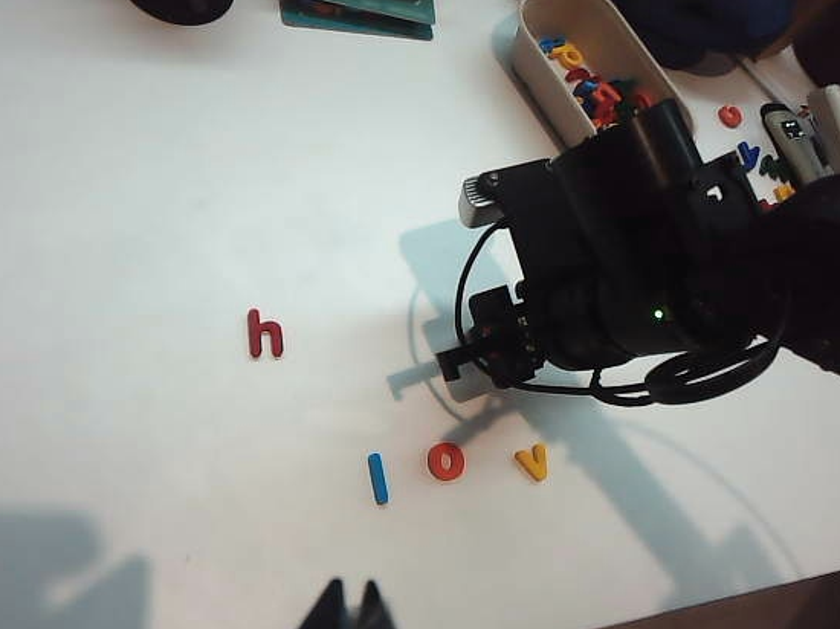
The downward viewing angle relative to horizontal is 60°.
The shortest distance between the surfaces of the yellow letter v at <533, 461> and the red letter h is 174 mm.
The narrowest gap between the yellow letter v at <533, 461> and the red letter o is 40 mm.
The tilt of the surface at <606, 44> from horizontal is 76°.
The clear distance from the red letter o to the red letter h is 116 mm.
